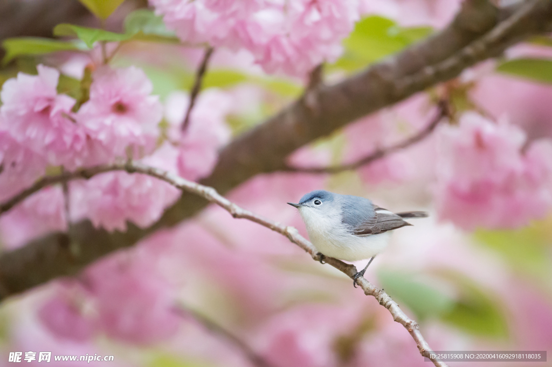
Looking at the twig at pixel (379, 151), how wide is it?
About 8 millimeters across.
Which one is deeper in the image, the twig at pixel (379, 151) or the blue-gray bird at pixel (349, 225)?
Probably the twig.
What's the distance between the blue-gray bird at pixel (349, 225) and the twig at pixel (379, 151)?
Just about 185 millimeters.
